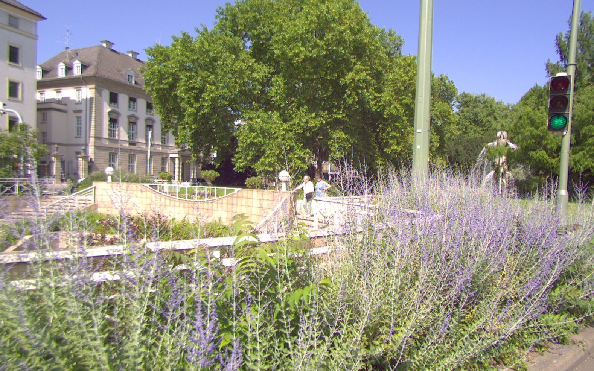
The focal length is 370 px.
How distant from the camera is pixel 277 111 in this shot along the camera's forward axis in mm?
32434

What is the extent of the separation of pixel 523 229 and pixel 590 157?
3393 cm

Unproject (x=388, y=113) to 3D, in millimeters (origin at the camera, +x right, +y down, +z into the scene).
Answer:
(7921, -6025, 31989)

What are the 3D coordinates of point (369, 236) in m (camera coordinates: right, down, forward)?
(0.65, 0.44, 3.31)

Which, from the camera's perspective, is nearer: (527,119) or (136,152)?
(527,119)

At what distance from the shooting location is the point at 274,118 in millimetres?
29180

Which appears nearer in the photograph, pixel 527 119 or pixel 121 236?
pixel 121 236

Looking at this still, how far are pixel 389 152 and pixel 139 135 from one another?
4115cm

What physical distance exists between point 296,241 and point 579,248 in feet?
16.4

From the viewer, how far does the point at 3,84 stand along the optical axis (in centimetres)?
4030

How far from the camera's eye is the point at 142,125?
2272 inches

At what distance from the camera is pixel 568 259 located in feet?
12.4

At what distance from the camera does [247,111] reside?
29744 millimetres

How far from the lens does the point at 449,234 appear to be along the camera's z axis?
270 centimetres

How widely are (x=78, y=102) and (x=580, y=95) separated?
57926 mm

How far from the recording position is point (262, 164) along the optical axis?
26.5m

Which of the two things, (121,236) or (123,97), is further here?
(123,97)

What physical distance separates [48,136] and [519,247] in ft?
196

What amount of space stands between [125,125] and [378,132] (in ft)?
128

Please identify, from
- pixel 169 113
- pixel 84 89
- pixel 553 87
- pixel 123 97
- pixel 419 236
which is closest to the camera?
pixel 419 236

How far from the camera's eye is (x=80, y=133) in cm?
5099

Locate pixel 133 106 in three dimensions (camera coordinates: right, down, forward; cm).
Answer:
(-2465, -1147, 5633)

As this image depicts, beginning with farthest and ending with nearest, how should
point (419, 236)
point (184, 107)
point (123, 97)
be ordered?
point (123, 97)
point (184, 107)
point (419, 236)
